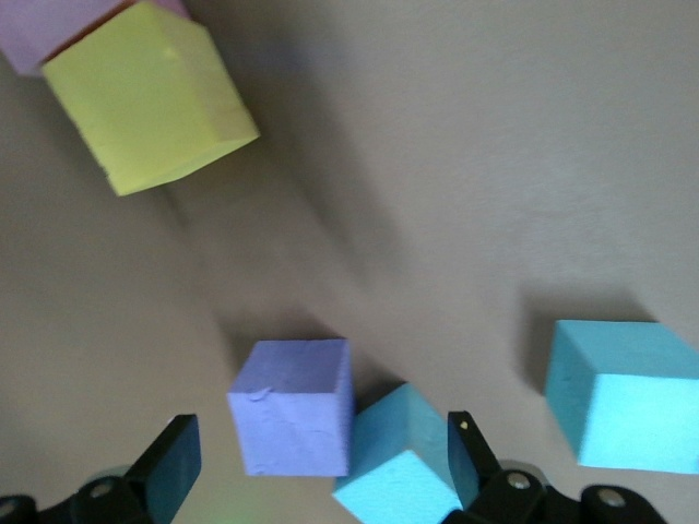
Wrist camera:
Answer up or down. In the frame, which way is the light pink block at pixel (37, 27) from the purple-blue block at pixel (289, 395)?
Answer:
Up
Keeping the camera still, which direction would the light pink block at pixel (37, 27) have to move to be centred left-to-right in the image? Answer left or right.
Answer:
Right
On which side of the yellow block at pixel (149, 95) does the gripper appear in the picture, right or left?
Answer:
Right
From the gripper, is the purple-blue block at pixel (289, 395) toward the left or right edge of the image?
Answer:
Left
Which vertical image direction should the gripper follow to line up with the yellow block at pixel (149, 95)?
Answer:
Up
